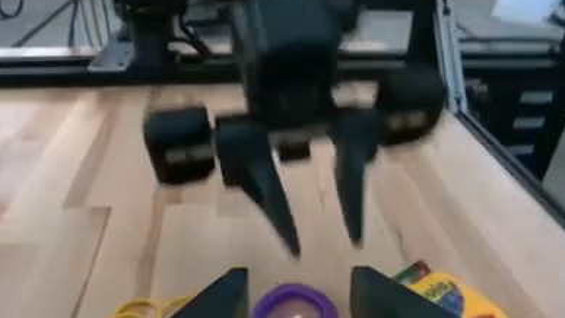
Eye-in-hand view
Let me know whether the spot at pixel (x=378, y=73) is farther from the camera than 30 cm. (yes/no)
yes

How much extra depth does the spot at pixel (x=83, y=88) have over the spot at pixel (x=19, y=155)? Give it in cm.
16.1 cm

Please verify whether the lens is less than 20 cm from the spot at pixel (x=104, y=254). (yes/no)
no

